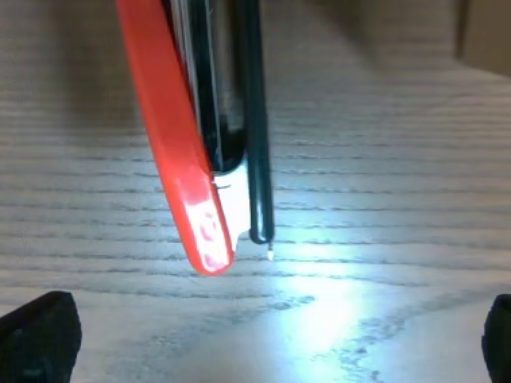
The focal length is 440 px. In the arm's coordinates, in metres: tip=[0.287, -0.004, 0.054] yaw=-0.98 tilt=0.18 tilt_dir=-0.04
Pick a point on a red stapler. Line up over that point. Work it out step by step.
Red stapler: pixel (211, 159)
Where the gripper would land: (259, 221)
Error right in the picture ≈ -0.015 m
Error up in the picture ≈ 0.021 m
Picture right, in the arm's axes = (cos(yaw), sin(yaw)) = (cos(-0.98), sin(-0.98)) = (0.557, -0.830)
Picture up, in the arm's axes = (-sin(yaw), cos(yaw)) = (0.830, 0.557)
Move = error right × picture right + error up × picture up = -0.015 × (0.557, -0.830) + 0.021 × (0.830, 0.557) = (0.009, 0.024) m
Goal = tip + move = (0.287, -0.004) + (0.009, 0.024) = (0.296, 0.020) m
Distance to move = √(0.009² + 0.024²) = 0.026 m
Lined up before the move (within 0.02 m)? 0.026 ≥ 0.02, so no
